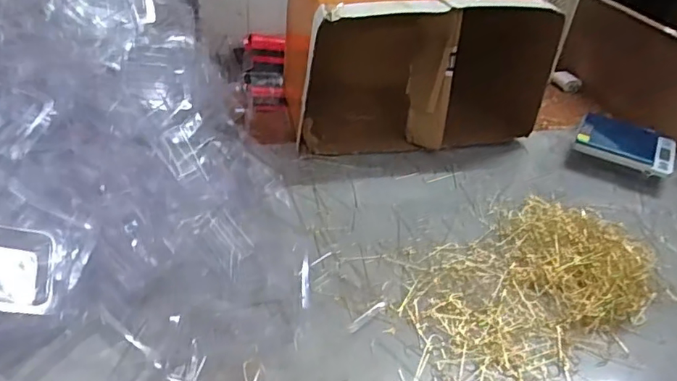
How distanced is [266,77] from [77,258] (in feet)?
1.869

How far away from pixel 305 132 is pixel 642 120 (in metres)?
0.679

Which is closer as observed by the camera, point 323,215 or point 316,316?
point 316,316

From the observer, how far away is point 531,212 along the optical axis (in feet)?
2.147

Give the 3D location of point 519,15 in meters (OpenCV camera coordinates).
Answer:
(0.258, -0.250, 0.765)

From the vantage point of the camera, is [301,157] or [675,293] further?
[301,157]

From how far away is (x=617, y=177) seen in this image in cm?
75.8

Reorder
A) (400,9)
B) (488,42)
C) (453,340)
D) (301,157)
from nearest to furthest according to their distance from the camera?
(453,340) < (400,9) < (301,157) < (488,42)

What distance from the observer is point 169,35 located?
56.7 centimetres

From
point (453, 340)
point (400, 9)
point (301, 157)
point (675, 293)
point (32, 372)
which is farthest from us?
point (301, 157)

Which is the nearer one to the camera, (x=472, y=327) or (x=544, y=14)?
(x=472, y=327)

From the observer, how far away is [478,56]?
2.704ft

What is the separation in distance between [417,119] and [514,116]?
6.50 inches

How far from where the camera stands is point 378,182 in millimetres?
706

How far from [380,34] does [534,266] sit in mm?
388

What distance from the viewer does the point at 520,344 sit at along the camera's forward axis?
0.499 metres

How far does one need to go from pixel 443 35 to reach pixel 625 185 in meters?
0.329

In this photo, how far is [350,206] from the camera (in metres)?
0.654

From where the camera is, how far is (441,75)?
73.0cm

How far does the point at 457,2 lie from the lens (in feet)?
2.224

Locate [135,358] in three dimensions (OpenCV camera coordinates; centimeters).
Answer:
(-17.1, 14.1, 44.1)

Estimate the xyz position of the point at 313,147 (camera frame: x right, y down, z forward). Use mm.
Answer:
(-36, -61, 749)

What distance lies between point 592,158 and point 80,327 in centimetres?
69.7
